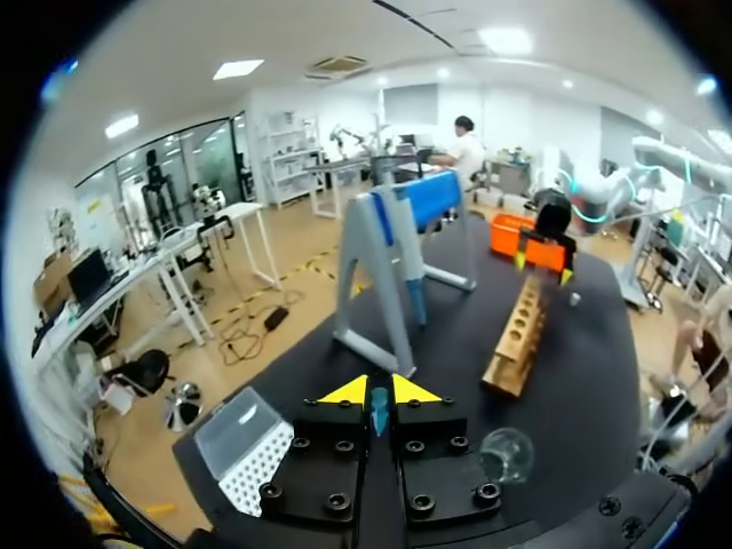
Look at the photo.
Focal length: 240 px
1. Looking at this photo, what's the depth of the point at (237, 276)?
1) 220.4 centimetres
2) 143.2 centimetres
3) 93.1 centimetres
1) 220.4 centimetres
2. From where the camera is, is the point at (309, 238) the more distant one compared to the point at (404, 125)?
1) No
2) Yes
1) No
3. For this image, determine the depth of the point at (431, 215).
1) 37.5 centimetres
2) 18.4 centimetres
1) 37.5 centimetres
